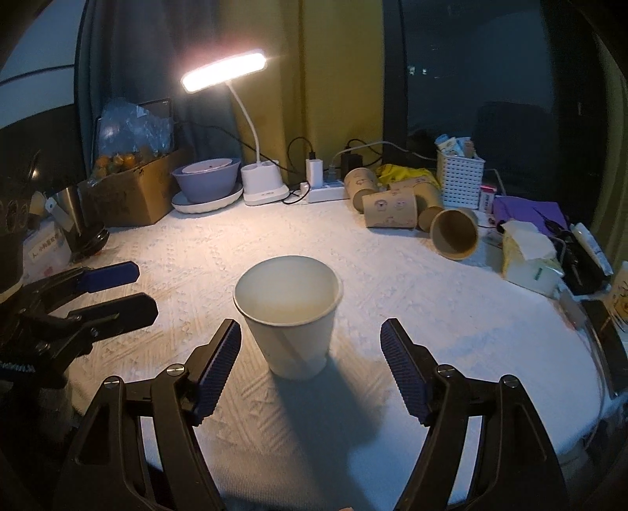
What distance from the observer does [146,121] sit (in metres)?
0.427

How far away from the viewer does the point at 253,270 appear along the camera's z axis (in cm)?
17.5

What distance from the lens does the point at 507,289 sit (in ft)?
0.772

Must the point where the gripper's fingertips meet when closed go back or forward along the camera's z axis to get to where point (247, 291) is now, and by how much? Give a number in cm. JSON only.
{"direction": "forward", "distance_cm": 3.6}

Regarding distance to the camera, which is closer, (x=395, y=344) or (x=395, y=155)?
(x=395, y=344)

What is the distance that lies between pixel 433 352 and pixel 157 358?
0.863ft

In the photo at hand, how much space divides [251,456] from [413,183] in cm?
47.1

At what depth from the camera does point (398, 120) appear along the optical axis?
0.510m

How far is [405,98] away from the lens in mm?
478

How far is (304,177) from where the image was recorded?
0.555 metres

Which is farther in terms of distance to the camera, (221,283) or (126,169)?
(126,169)

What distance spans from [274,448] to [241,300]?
0.110 meters

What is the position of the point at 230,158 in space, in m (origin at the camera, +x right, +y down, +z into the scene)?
(-0.198, -0.245, 0.545)

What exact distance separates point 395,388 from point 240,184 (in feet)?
1.739

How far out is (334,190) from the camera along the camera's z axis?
1.659 ft

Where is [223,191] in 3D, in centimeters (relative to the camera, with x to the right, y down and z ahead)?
(-19.1, -14.5, 49.6)

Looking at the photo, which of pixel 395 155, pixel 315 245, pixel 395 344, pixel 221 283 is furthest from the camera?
pixel 395 155

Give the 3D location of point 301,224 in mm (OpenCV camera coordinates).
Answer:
(-15, -57, 419)

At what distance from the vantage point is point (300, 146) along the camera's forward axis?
52.4 centimetres

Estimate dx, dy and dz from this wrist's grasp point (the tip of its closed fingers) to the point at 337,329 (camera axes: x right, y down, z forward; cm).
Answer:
(2.5, 3.3, 9.4)

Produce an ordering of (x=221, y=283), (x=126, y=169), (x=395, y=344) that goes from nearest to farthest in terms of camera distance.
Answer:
(x=395, y=344)
(x=221, y=283)
(x=126, y=169)

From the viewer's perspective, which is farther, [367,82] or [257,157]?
[257,157]

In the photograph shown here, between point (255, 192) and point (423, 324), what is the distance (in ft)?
1.489

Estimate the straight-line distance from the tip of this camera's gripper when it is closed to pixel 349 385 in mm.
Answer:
84

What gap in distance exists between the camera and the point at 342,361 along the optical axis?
192 millimetres

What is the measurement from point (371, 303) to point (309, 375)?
0.108m

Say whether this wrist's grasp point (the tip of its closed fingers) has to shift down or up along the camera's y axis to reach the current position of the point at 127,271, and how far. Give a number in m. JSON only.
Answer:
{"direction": "up", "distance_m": 0.024}
